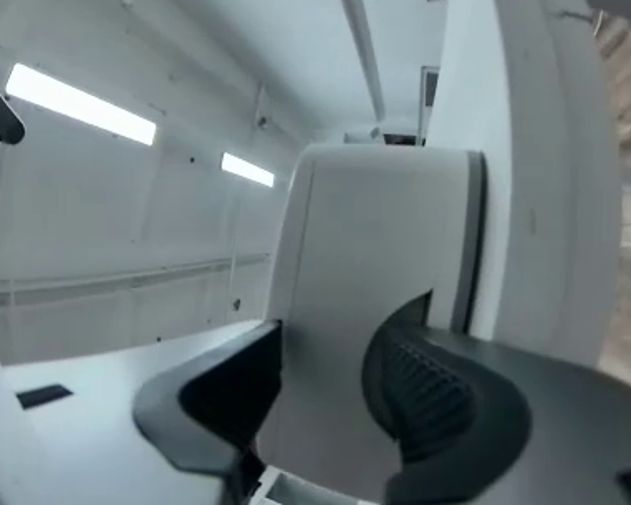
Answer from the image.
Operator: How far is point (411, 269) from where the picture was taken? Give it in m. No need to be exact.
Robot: 0.1m
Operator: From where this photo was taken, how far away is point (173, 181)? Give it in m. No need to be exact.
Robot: 2.7m
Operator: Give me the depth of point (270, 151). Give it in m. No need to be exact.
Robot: 4.2m
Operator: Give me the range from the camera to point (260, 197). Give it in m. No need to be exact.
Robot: 4.4m
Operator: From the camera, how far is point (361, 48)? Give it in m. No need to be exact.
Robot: 2.1m
